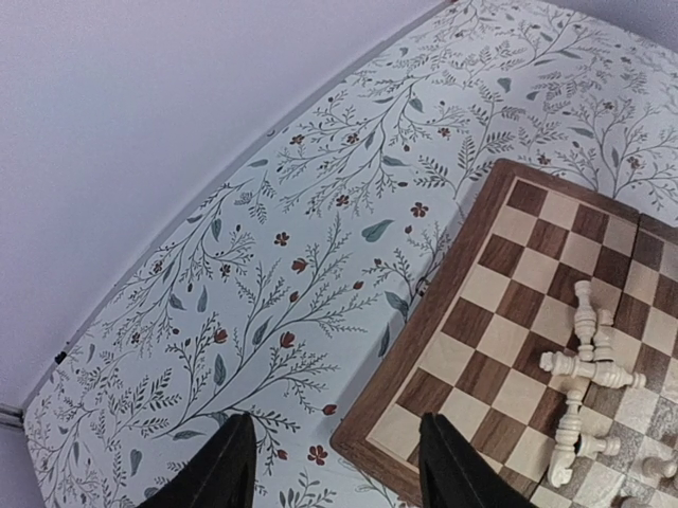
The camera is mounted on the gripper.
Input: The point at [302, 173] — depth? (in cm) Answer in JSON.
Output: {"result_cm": 40.8}
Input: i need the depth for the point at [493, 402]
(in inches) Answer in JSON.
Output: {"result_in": 8.4}
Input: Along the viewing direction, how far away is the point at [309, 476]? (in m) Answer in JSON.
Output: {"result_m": 0.248}
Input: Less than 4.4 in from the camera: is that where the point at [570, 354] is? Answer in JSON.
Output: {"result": false}
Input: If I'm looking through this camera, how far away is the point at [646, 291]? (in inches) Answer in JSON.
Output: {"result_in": 8.1}
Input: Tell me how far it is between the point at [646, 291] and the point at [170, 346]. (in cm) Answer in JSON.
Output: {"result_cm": 44.7}
